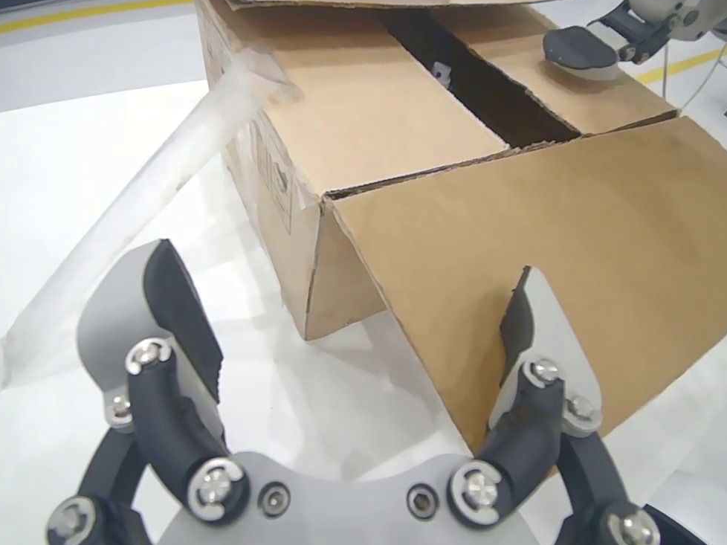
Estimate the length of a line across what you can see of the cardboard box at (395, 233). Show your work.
True size ≈ 27.2 cm
Opposite edges: (303, 335), (548, 65)
Size in pixels = √((548 - 303)² + (335 - 65)²) = 365 px
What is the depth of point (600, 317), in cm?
12.9
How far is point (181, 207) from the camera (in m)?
0.34
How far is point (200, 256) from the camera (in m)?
0.31
